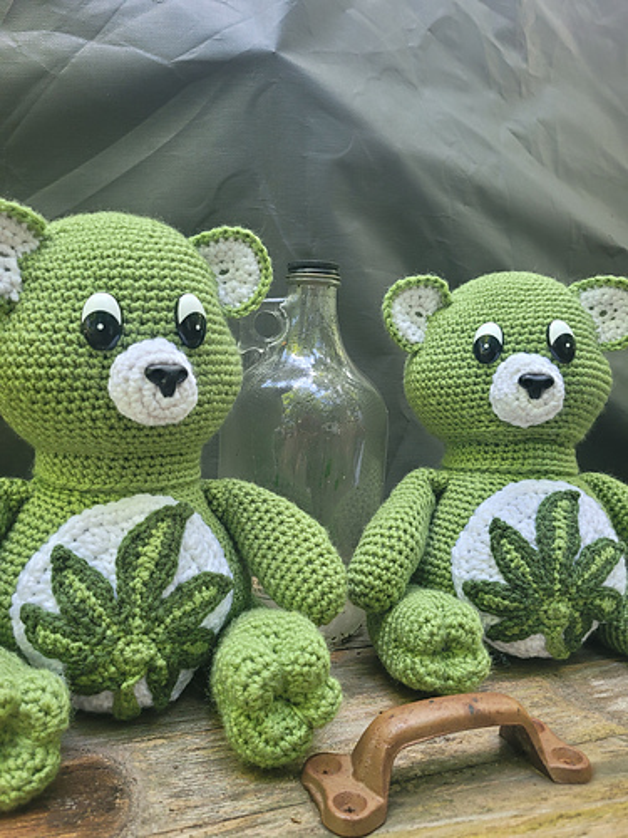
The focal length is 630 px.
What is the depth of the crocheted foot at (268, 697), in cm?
31.2
